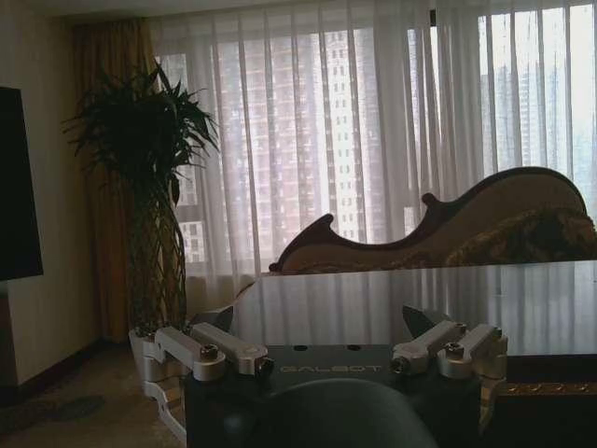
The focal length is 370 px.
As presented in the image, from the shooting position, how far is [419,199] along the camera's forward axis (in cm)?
256.9

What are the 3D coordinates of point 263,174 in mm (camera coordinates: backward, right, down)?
(-2633, -258, -387)

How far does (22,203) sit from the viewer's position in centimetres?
180.2

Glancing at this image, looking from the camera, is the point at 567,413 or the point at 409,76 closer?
the point at 567,413

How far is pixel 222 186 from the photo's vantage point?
105.24 inches

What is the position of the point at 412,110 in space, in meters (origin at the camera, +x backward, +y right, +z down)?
(-2.541, 0.785, -0.816)

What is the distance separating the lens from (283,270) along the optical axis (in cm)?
201.0

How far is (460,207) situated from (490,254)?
35.2 cm

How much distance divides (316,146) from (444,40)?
1136 millimetres

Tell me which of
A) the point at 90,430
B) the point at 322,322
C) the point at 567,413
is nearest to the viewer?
the point at 567,413

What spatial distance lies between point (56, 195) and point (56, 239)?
280 mm

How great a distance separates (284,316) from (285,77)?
2406 mm

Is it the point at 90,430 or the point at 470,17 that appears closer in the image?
the point at 90,430

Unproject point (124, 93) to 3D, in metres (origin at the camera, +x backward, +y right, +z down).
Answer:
(-1.802, -0.864, -0.663)

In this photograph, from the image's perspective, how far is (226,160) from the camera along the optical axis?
2647mm

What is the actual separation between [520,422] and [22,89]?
271.0 cm

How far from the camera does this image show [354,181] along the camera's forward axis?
2592 mm

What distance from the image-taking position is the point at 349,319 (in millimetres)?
465

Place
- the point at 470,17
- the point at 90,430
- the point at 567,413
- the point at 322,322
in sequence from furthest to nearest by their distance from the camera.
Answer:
the point at 470,17 → the point at 90,430 → the point at 322,322 → the point at 567,413

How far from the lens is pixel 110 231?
255.2 cm

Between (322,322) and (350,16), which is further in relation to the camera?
(350,16)

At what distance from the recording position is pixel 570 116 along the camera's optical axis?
247.6 centimetres

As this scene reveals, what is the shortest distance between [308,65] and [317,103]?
0.877 feet
